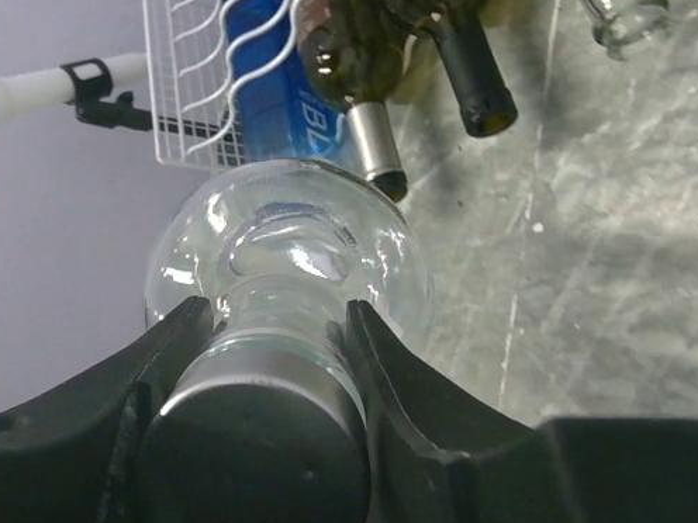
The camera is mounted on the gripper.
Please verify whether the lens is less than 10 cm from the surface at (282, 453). Yes
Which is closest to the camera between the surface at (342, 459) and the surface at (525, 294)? The surface at (342, 459)
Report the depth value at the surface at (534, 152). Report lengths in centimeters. Approximately 36.9 cm
